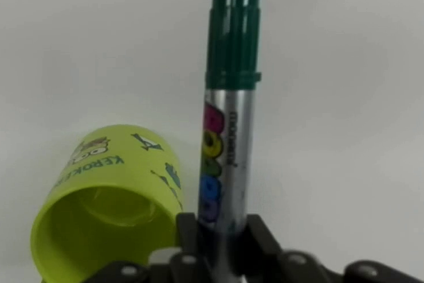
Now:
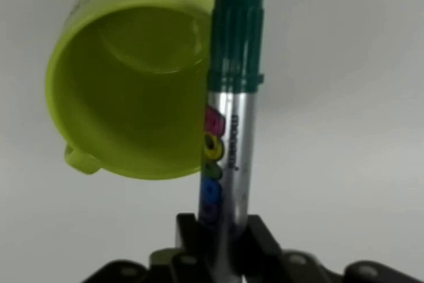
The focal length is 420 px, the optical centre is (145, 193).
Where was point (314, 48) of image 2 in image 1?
hidden
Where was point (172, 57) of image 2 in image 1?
[134, 215]
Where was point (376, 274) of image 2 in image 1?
on the gripper
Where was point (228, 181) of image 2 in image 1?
moved
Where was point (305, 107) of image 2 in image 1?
hidden
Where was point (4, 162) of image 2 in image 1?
out of view
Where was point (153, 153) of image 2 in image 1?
out of view
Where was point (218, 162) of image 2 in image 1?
moved
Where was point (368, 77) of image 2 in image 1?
[290, 237]
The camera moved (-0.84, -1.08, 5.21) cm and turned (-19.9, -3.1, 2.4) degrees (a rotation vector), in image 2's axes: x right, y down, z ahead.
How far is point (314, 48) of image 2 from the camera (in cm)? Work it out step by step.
Match in image 1: hidden, so can't triangulate
Depth ≈ 25.2 cm
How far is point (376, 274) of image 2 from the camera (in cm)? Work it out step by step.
Match in image 1: it moves with the camera, so can't triangulate
Depth ≈ 11.8 cm
